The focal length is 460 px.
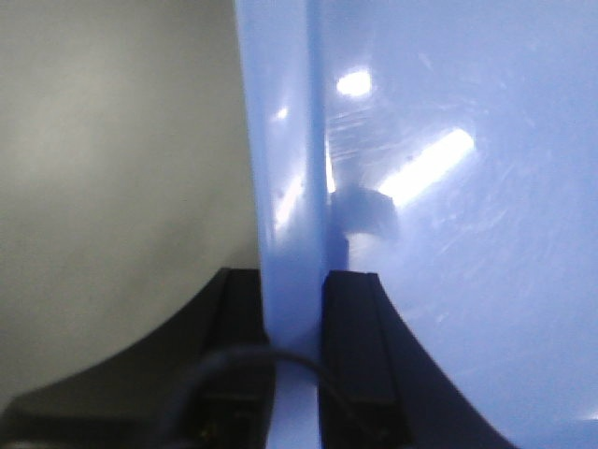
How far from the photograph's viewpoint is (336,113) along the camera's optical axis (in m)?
0.14

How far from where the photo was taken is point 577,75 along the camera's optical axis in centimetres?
14.4

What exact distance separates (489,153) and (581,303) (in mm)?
67

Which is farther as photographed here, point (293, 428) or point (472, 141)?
point (472, 141)

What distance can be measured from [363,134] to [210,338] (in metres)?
0.08

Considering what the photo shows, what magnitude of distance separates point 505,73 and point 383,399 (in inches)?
4.21

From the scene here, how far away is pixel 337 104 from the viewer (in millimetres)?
140

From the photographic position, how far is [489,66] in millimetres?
135

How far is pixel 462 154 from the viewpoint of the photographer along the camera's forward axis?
13.9 cm

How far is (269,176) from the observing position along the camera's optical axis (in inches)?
3.69

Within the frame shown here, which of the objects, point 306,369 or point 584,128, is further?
point 584,128

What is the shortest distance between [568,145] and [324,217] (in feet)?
0.26

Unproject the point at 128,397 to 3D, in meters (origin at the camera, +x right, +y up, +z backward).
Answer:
(-0.021, -0.025, -0.061)

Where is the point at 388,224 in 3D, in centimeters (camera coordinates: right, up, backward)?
(3.2, -0.6, -14.6)

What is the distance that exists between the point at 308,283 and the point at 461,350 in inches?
3.79

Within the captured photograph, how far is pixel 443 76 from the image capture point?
0.13 m

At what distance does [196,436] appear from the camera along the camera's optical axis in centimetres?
7.0

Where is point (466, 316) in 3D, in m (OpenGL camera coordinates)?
(0.061, -0.039, -0.158)

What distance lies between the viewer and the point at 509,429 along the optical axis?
0.572 feet

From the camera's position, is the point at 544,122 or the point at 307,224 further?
the point at 544,122
